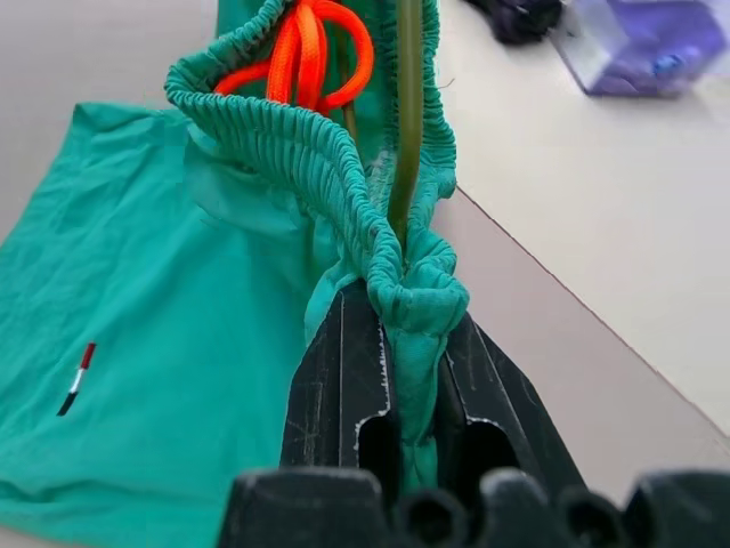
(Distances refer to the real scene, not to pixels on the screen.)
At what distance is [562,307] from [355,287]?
0.248 meters

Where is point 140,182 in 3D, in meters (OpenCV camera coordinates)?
(-0.131, -0.054, 0.266)

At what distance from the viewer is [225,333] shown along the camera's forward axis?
0.764 ft

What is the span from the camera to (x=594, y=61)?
1.318 feet

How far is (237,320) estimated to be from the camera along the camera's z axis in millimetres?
238

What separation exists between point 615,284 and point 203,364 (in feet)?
0.886

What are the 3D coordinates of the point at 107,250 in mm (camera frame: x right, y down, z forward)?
(-137, -12, 242)

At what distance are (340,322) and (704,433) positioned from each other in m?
0.294

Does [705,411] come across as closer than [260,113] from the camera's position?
No

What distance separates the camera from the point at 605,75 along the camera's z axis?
0.395 metres

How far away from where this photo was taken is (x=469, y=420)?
5.9 cm

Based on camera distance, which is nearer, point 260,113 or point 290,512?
point 290,512

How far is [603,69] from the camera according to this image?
1.294 feet

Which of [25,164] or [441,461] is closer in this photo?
[441,461]

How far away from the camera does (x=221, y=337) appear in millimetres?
232

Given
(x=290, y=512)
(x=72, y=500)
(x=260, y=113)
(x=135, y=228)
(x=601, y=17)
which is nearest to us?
(x=290, y=512)

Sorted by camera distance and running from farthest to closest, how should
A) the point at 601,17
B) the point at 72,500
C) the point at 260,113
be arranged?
the point at 601,17, the point at 72,500, the point at 260,113

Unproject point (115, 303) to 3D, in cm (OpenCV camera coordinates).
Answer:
(-12.5, 1.5, 22.9)

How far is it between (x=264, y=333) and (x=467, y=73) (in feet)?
0.987

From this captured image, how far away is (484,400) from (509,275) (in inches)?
9.74

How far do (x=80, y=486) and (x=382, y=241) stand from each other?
0.637 feet

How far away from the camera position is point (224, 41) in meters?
0.119

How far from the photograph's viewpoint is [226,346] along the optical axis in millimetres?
230
